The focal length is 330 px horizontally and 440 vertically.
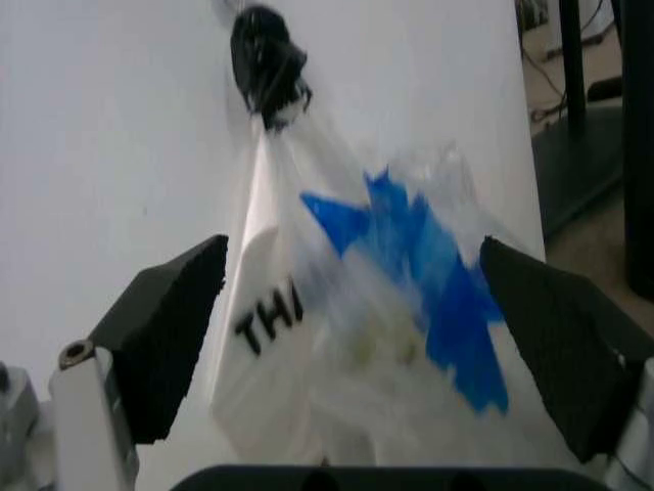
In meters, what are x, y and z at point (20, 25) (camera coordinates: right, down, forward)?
(-0.191, -0.105, 0.204)

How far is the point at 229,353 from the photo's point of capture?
28.8cm

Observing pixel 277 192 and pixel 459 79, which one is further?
pixel 459 79

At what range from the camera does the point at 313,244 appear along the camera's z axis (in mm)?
307

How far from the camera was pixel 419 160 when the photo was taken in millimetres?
430

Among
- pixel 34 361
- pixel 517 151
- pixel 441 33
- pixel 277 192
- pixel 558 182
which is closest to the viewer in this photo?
pixel 34 361

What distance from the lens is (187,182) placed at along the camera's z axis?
266mm

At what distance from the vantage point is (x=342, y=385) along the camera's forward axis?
32.6 cm

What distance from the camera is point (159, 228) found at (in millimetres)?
256

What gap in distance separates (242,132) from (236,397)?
0.176 metres

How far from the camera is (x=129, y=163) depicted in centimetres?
24.2

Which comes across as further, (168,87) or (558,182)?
(558,182)

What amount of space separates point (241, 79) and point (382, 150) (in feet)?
0.595

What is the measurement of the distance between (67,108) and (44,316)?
0.106 m

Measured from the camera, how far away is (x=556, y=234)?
3.179 feet

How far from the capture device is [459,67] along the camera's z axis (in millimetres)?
469

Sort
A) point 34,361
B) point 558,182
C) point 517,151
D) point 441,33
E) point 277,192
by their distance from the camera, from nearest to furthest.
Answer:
point 34,361 → point 277,192 → point 441,33 → point 517,151 → point 558,182

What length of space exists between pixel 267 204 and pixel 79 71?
149 millimetres

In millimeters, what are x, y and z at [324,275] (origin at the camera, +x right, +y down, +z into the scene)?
(-1, 19, 311)

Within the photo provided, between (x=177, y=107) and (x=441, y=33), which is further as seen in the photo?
(x=441, y=33)

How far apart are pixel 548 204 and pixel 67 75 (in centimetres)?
118.6

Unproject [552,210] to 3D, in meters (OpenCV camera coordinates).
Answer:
(0.693, -0.088, 1.001)

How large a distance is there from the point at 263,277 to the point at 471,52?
1.342ft
